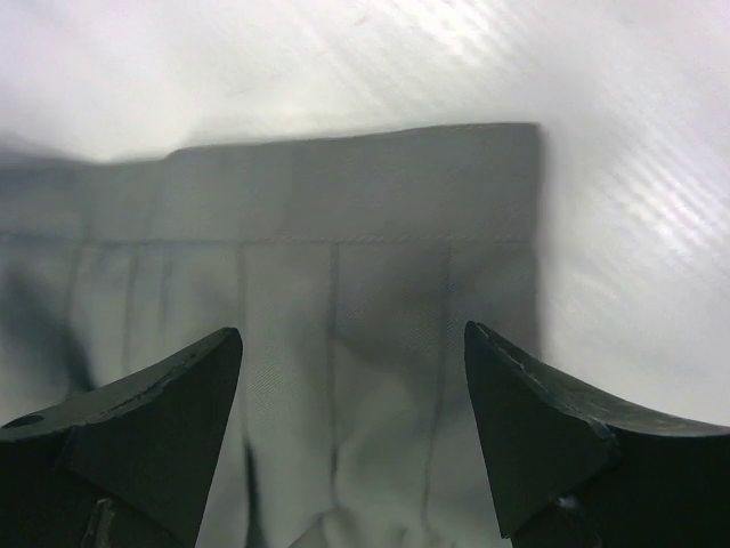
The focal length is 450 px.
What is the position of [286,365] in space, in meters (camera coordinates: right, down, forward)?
(-0.034, 0.037, 0.193)

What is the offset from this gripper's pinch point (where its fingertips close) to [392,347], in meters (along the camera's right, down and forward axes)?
(0.015, 0.007, 0.026)

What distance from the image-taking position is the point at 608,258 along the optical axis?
16.8 cm

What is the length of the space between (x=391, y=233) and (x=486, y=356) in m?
0.064

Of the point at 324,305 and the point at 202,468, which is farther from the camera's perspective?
the point at 324,305

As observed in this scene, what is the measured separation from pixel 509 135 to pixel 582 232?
0.149 ft

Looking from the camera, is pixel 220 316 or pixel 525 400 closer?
pixel 525 400

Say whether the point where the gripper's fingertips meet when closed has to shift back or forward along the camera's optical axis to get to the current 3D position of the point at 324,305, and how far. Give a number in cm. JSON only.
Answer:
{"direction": "forward", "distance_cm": 3.3}

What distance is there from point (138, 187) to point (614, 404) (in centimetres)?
22.0

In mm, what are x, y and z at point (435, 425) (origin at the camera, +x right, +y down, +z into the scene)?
(26, 56, 172)

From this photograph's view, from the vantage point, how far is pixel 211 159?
0.665 ft

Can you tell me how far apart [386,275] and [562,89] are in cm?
8.9

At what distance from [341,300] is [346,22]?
10.6cm

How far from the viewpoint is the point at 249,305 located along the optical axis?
0.195 meters

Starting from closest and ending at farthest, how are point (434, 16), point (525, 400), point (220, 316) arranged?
point (525, 400) < point (434, 16) < point (220, 316)

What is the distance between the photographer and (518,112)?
16.2cm

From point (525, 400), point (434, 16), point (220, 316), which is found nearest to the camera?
point (525, 400)

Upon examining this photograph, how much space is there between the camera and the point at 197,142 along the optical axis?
0.694ft

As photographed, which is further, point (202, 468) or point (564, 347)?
point (564, 347)

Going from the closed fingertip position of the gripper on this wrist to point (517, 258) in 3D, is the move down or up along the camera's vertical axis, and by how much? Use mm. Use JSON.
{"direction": "up", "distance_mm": 26}

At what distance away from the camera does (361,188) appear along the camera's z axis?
17.5 centimetres

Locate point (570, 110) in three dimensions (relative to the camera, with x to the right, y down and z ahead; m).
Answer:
(0.070, -0.058, 0.156)

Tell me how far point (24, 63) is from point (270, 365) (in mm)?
198

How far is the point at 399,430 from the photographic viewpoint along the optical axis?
17.9 centimetres

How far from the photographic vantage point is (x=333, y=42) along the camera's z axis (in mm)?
175

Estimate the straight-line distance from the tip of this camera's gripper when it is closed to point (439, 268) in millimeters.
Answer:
43

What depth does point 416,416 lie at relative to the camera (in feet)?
0.574
